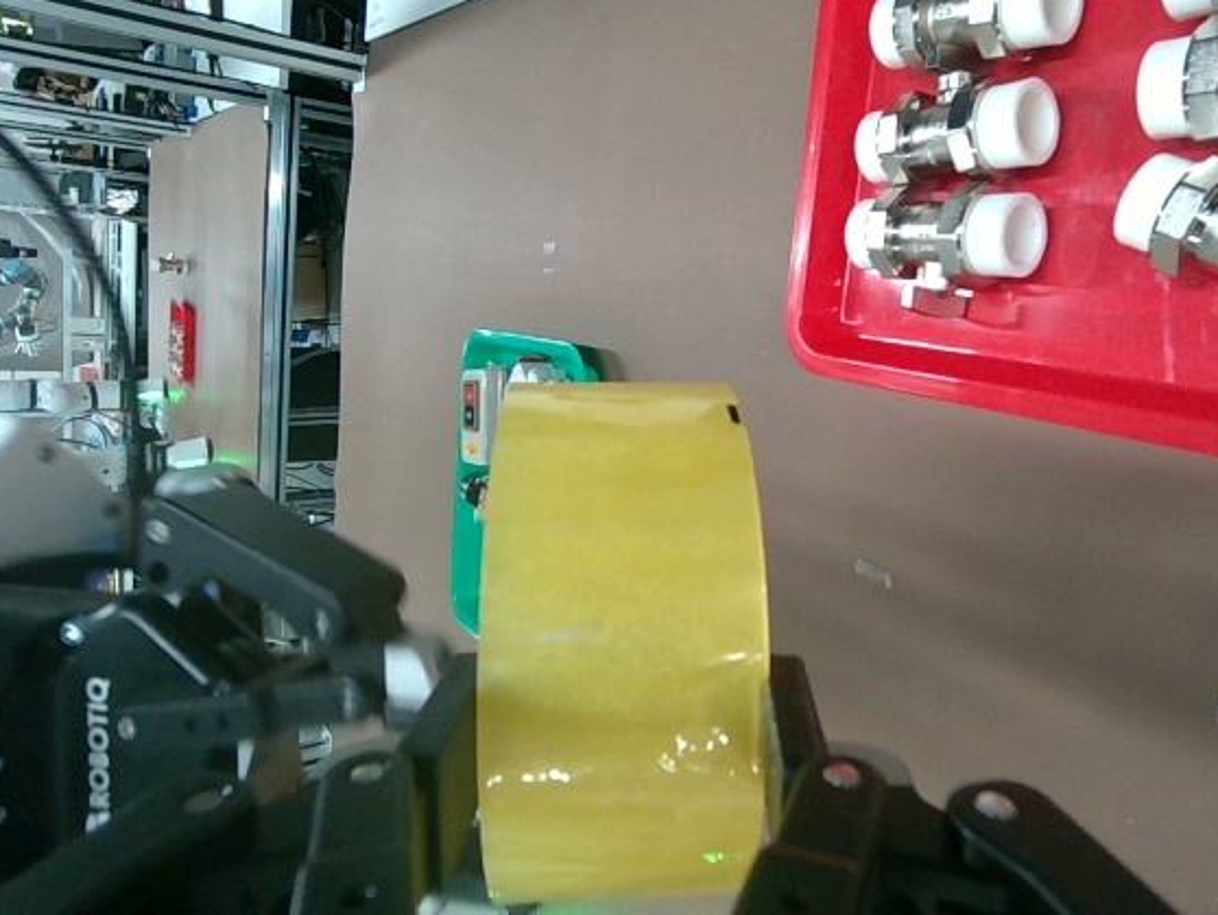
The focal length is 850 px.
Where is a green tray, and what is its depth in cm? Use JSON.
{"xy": [487, 348], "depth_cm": 90.7}
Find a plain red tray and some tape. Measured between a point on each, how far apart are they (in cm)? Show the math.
Plain red tray: pixel (1107, 346), depth ≈ 39.9 cm
Tape: pixel (623, 610), depth ≈ 14.5 cm
Difference in the image plane ≈ 21.9 cm
Depth difference = 39.9 − 14.5 = 25.4 cm
Total distance = √(difference in the image plane² + depth difference²) = √(21.9² + 25.4²) = 33.5 cm
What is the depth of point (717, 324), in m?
0.634
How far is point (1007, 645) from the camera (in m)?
0.446
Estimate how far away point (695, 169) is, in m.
0.655
